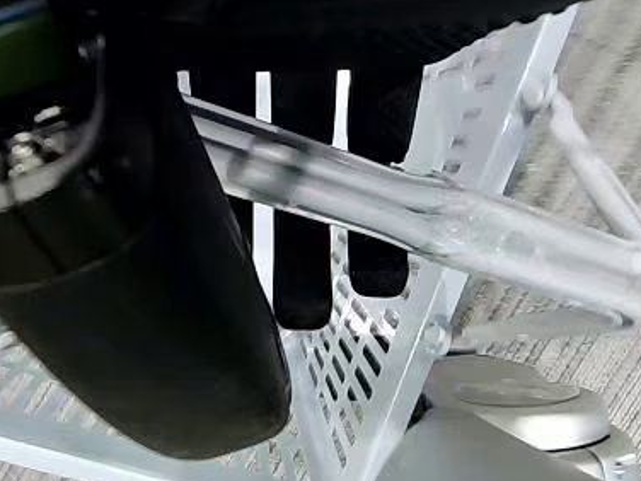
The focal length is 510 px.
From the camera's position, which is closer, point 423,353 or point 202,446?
point 202,446

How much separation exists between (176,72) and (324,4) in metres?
0.022

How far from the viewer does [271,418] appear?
104mm

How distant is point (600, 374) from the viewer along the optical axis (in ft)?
1.895

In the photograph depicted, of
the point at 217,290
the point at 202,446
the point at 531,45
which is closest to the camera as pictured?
the point at 217,290

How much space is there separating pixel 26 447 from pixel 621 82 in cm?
66.4

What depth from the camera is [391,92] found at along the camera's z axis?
102mm

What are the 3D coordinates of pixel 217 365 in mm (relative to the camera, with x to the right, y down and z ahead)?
(-17, 20, 83)

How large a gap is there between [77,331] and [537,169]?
24.35 inches

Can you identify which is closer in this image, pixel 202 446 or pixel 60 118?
pixel 60 118

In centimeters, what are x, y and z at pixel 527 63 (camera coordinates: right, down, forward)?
(8.9, -7.7, 23.4)

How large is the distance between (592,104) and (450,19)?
0.628 m

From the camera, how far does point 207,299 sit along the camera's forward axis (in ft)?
0.244

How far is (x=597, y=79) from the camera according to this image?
615 mm

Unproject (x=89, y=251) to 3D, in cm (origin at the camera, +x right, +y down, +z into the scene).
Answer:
(-2.7, 0.1, 5.9)

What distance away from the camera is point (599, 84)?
2.015 feet

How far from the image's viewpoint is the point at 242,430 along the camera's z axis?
99 mm

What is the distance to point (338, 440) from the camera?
28.6 centimetres

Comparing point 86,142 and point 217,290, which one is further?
point 217,290

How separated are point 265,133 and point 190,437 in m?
0.057

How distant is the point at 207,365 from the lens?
81mm

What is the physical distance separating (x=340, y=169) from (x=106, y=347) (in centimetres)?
5.3

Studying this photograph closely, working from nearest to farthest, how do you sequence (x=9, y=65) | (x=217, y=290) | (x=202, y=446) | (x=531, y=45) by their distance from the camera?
(x=9, y=65), (x=217, y=290), (x=202, y=446), (x=531, y=45)
